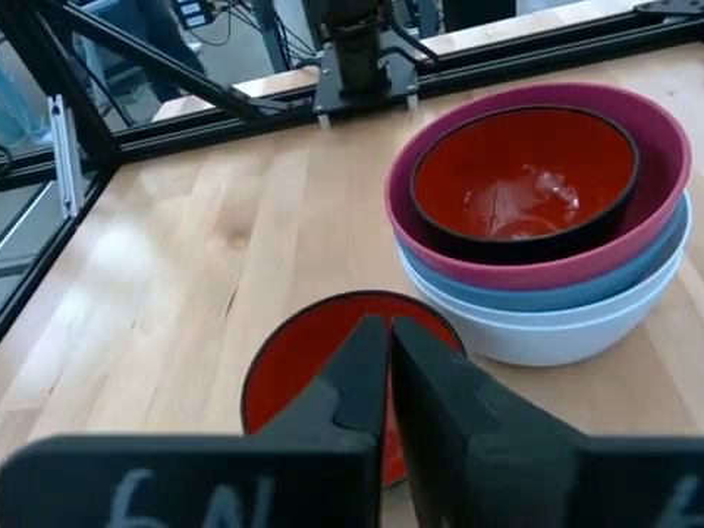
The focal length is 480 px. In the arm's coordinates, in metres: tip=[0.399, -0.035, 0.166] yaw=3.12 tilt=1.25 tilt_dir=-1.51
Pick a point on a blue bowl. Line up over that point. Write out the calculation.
Blue bowl: at (565, 294)
Going straight down, the gripper lands: below the image
Error right in the image ≈ 0.071 m
Error up in the image ≈ 0.083 m
Image right, in the arm's axes = (cos(yaw), sin(yaw)) = (cos(3.12), sin(3.12)) = (-1.000, 0.022)
Image up, in the arm's axes = (-sin(yaw), cos(yaw)) = (-0.022, -1.000)
Move = error right × image right + error up × image up = 0.071 × (-1.000, 0.022) + 0.083 × (-0.022, -1.000) = (-0.073, -0.081) m
New position = tip + move = (0.399, -0.035) + (-0.073, -0.081) = (0.326, -0.116) m
Length of the move = √((-0.073)² + (-0.081)²) = 0.109 m
Lined up before moving (within 0.02 m)? 0.109 ≥ 0.02, so no
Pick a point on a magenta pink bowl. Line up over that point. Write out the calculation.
Magenta pink bowl: at (668, 153)
Going straight down, the gripper lands: below the image
Error right in the image ≈ 0.138 m
Error up in the image ≈ 0.139 m
Image right, in the arm's axes = (cos(yaw), sin(yaw)) = (cos(3.12), sin(3.12)) = (-1.000, 0.022)
Image up, in the arm's axes = (-sin(yaw), cos(yaw)) = (-0.022, -1.000)
Move = error right × image right + error up × image up = 0.138 × (-1.000, 0.022) + 0.139 × (-0.022, -1.000) = (-0.141, -0.136) m
New position = tip + move = (0.399, -0.035) + (-0.141, -0.136) = (0.258, -0.171) m
Length of the move = √((-0.141)² + (-0.136)²) = 0.196 m
Lined up before moving (within 0.02 m)? 0.196 ≥ 0.02, so no
